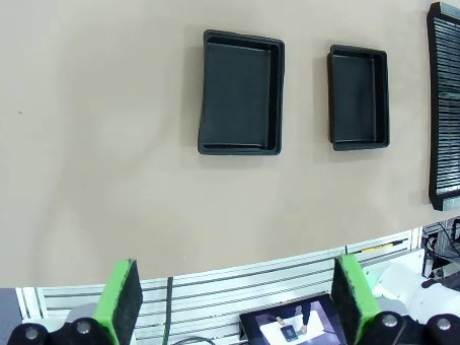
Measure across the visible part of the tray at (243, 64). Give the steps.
Actual size ≈ 12.9 cm
Opposite edges: (203, 92), (282, 95)
Size in pixels = √((282 - 203)² + (95 - 92)²) = 79 px
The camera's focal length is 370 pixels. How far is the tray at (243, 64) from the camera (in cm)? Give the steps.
Distance from the camera = focal length · actual size / size in pixels = 370 · 12.9 / 79 = 60.4 cm
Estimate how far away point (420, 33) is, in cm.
73.1
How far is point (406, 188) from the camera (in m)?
0.745
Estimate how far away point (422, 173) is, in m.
0.759
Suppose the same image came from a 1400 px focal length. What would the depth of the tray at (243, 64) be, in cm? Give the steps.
Distance from the camera = focal length · actual size / size in pixels = 1400 · 12.9 / 79 = 228.6 cm
